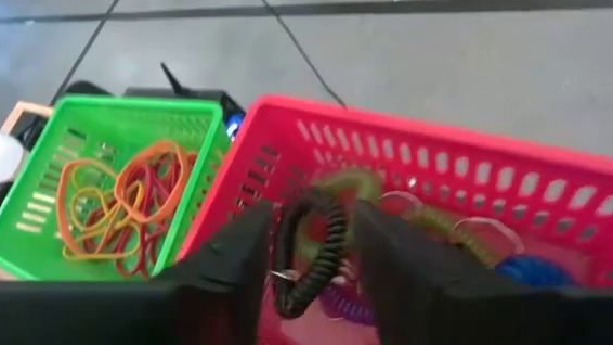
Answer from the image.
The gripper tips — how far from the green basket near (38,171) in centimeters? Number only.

21.8

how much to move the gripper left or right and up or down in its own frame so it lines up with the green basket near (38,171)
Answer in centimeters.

left 17.7, then down 4.0

